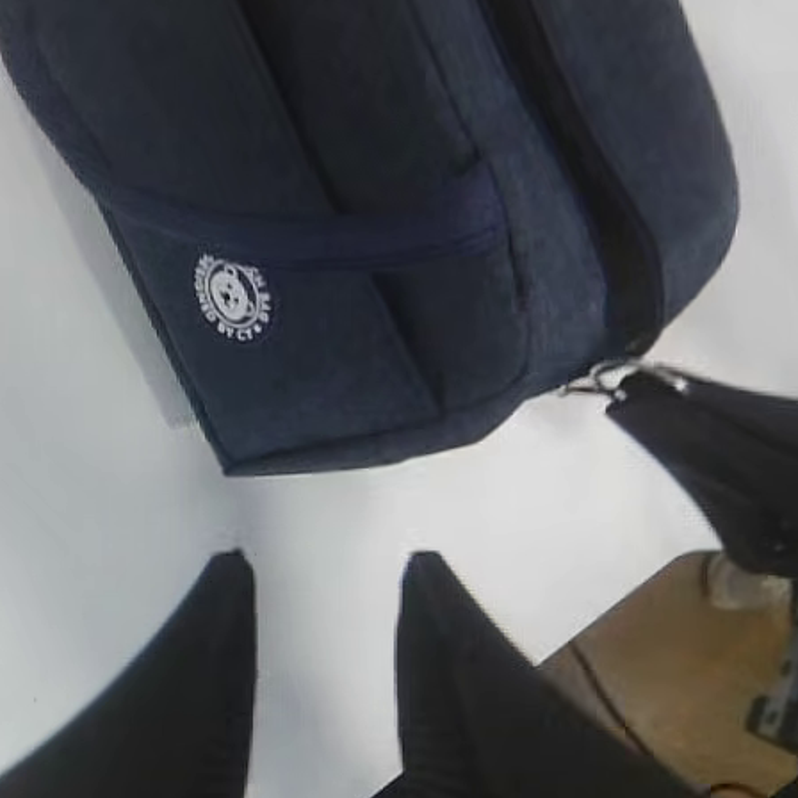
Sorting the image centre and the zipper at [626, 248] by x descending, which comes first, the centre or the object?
the object

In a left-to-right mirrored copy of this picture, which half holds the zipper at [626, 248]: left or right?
left

